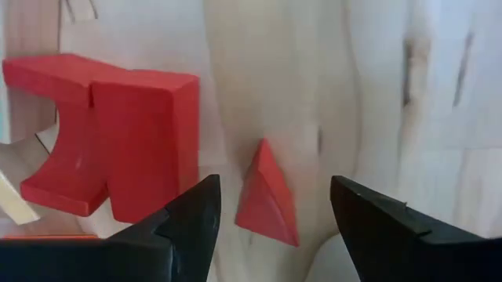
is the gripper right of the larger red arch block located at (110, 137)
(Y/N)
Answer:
Y
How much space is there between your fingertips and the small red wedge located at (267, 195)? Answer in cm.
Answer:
I estimate 0.7 cm.
